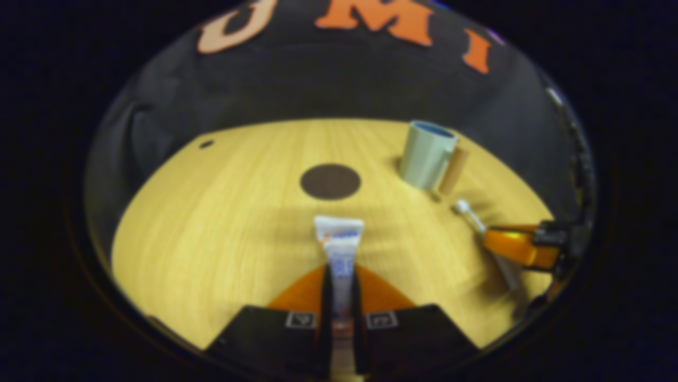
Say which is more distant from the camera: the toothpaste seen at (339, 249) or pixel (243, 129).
pixel (243, 129)

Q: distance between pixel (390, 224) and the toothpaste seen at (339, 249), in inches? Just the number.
3.6

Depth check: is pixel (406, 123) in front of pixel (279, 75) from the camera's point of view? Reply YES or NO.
NO

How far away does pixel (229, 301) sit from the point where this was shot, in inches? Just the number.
4.4

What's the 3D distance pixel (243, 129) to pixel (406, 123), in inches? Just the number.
22.3

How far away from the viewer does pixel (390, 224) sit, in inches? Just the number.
7.8

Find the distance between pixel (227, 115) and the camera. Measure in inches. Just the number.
17.1

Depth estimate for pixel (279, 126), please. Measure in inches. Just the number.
18.1

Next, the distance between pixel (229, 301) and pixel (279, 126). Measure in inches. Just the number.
20.1

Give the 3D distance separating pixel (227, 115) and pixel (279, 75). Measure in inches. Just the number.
9.6

